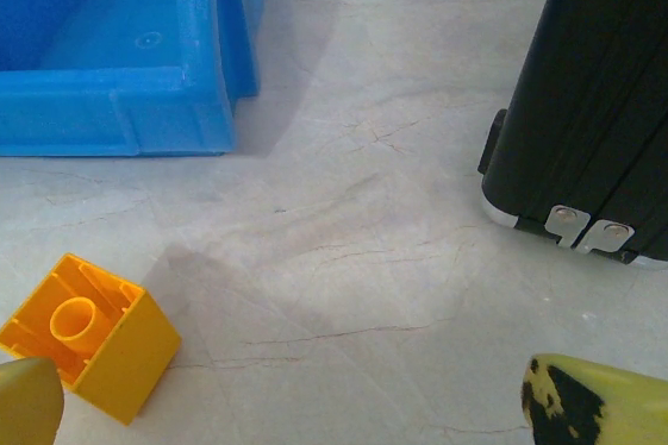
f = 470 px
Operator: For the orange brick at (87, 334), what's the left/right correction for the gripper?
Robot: Left: 5.6 centimeters.
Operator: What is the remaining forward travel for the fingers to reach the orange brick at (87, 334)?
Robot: About 3.2 centimeters.
